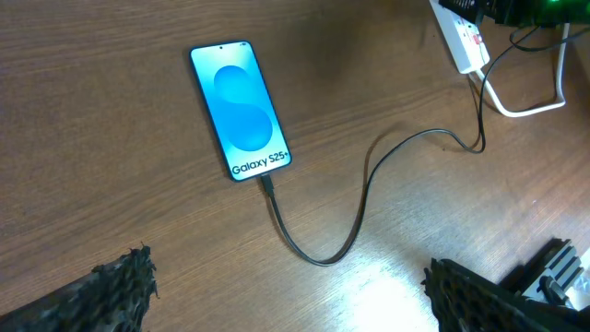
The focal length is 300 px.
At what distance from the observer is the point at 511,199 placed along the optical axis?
1.674 feet

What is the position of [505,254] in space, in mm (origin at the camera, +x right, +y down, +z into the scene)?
(342, 142, 483)

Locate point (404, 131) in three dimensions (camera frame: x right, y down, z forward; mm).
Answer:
(161, -53, 443)

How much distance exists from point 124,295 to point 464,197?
0.49 metres

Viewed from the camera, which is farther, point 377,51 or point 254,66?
point 377,51

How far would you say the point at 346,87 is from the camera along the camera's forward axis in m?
0.41

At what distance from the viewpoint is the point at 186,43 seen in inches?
13.41

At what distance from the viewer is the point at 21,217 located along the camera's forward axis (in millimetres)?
259

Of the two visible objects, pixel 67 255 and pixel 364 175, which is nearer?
pixel 67 255

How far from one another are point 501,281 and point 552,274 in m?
0.10

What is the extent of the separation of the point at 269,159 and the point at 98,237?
18.5 cm

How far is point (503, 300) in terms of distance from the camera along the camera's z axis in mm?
68

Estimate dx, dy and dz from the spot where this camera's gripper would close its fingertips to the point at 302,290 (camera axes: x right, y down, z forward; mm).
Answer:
(10, 107, 248)

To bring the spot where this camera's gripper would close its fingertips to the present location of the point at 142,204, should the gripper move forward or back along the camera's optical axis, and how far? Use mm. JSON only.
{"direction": "forward", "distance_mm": 201}

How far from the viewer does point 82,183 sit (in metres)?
0.28

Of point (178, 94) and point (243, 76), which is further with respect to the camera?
point (243, 76)

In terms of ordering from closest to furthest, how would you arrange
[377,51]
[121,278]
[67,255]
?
[121,278]
[67,255]
[377,51]

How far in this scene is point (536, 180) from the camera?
54.7 centimetres

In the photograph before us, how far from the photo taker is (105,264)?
0.28 metres

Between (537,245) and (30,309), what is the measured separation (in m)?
0.67

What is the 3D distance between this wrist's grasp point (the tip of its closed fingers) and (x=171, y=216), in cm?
24.4

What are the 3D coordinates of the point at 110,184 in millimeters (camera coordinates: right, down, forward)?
(-180, 17, 288)

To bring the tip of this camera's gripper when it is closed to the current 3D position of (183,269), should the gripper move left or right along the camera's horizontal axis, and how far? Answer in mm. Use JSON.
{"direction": "left", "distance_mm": 111}

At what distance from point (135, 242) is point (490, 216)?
1.683 ft

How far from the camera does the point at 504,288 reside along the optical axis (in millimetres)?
468

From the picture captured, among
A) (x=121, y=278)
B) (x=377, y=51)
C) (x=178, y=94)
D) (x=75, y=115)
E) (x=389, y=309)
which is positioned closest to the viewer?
(x=121, y=278)

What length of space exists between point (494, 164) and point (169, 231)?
1.699 ft
